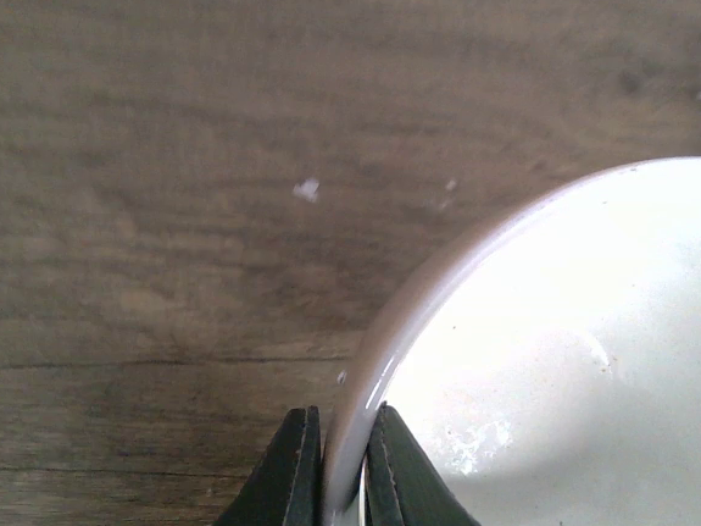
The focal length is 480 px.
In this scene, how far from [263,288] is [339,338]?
0.116 feet

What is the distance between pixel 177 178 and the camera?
177mm

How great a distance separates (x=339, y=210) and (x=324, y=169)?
1.8 centimetres

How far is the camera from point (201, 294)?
175mm

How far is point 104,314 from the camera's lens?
0.165 m

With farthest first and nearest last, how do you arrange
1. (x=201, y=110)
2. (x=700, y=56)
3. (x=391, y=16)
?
(x=700, y=56) → (x=391, y=16) → (x=201, y=110)

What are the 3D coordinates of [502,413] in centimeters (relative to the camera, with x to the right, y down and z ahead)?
(4.0, 3.9, 12.5)

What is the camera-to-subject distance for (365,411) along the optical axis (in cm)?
7.7

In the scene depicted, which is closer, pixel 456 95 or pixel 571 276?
pixel 571 276

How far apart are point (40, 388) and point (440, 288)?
14.7cm

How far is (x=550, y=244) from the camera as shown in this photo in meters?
0.115

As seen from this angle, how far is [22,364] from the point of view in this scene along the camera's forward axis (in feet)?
0.513

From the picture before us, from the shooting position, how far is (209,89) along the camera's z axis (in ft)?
0.602

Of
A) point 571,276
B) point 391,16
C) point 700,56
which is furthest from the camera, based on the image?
point 700,56

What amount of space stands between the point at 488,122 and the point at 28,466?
0.732 ft

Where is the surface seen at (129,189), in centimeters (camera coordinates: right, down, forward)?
(-8.1, -2.7, 17.2)

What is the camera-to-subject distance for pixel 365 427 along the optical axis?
77mm

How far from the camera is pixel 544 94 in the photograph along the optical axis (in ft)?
0.748

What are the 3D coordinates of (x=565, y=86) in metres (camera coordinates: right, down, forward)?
(0.104, -0.086, 0.232)

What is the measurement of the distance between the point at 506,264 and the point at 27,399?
0.158 m

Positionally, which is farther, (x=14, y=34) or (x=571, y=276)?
(x=14, y=34)

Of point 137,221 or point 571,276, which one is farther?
point 137,221

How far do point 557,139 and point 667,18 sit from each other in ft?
0.344
